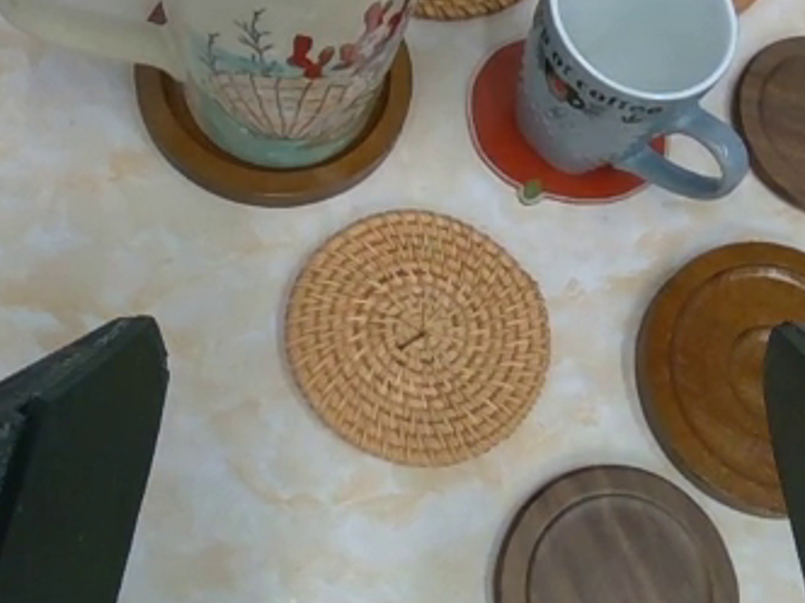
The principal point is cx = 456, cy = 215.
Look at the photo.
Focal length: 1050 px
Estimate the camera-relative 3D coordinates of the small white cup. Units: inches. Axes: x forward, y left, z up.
(15.9, -2.5, 2.6)
